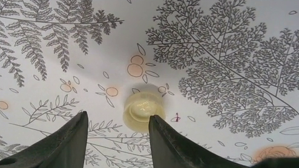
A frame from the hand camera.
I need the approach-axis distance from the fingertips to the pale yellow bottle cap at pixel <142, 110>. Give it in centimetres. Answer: The pale yellow bottle cap at pixel <142, 110> is 1.9 centimetres ahead.
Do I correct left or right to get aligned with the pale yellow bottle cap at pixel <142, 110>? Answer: right
